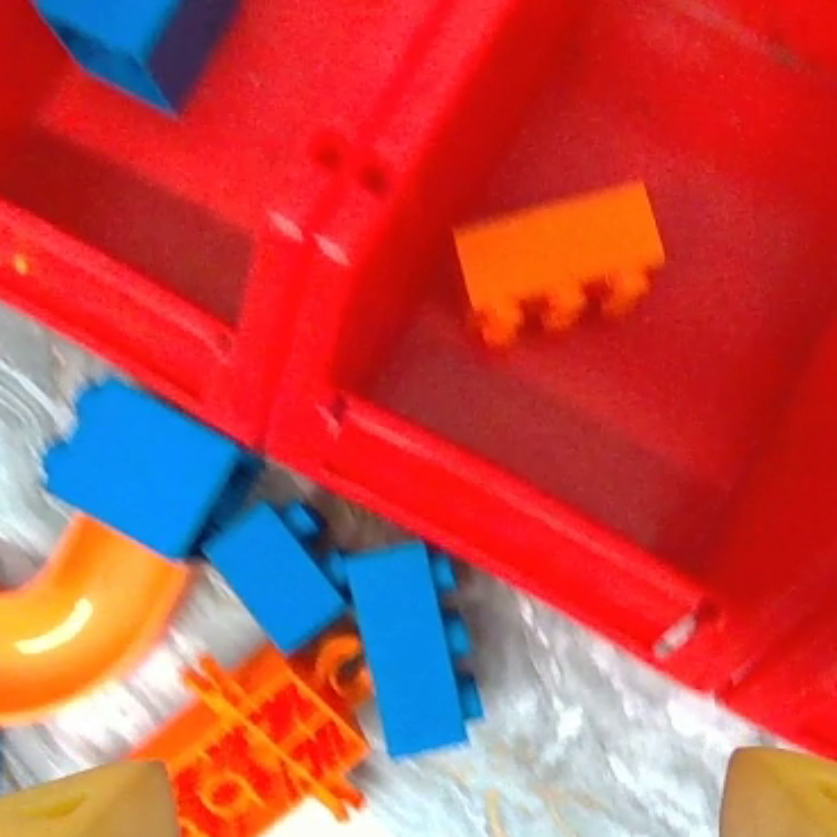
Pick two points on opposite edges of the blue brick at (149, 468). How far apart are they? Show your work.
Actual span ≈ 3.1 cm
Opposite edges: (117, 528), (180, 412)
Span in pixels = √((180 − 117)² + (528 − 412)²) = 132 px
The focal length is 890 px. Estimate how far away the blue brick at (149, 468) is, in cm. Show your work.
Depth = focal length × actual span ÷ span in pixels = 890 × 3.1 ÷ 132 = 20.9 cm
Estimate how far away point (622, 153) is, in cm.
24.5
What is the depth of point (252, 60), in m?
0.251
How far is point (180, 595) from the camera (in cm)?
23.9
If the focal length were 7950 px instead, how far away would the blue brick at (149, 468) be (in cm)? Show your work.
Depth = focal length × actual span ÷ span in pixels = 7950 × 3.1 ÷ 132 = 186.7 cm
